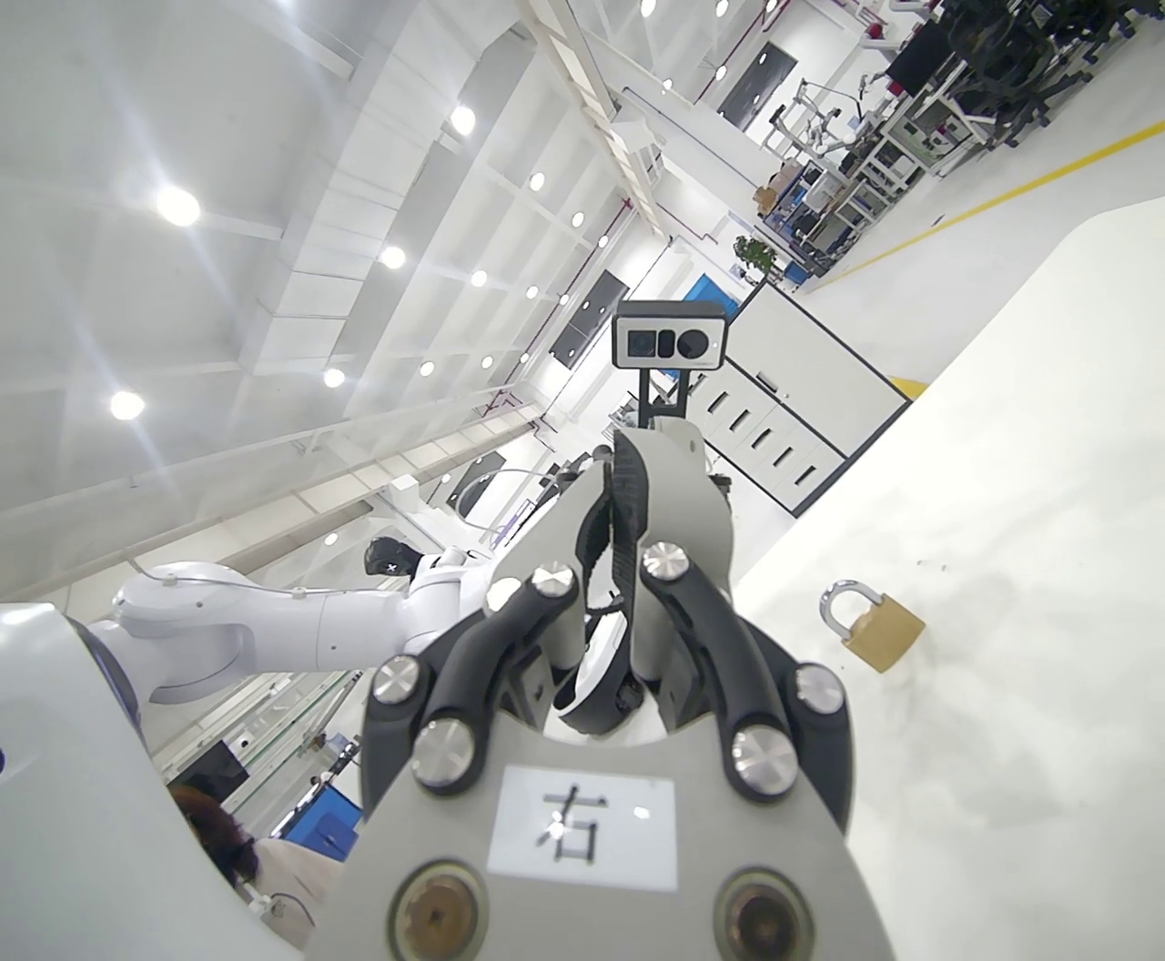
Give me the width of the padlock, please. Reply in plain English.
About 4.4 centimetres, judging by the image.
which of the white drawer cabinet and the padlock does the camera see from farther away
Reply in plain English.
Probably the white drawer cabinet.
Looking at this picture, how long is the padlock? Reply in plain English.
My estimate is 6.5 centimetres.
